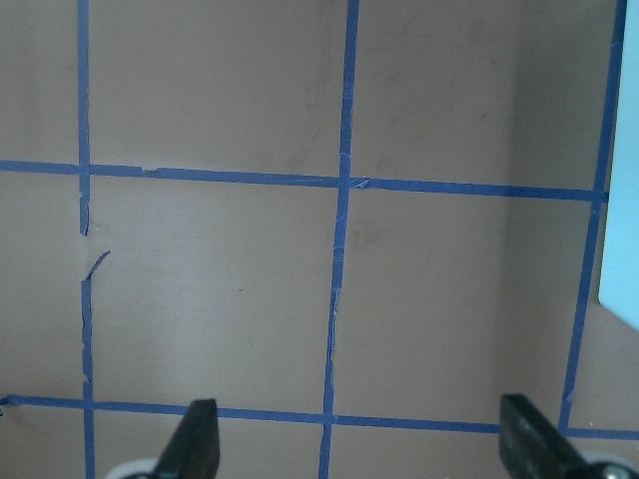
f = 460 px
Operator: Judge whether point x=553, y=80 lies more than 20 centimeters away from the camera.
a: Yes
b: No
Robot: a
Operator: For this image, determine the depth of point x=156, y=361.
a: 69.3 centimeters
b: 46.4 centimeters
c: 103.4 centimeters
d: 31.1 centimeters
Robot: b
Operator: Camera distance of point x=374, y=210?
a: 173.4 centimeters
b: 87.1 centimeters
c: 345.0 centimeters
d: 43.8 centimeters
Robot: d
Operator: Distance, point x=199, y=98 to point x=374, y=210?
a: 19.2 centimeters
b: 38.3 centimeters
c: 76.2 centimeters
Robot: a
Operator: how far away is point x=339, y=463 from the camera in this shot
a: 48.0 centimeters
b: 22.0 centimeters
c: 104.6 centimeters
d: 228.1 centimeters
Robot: a
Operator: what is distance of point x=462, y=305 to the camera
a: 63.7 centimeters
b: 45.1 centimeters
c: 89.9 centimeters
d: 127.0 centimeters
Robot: b
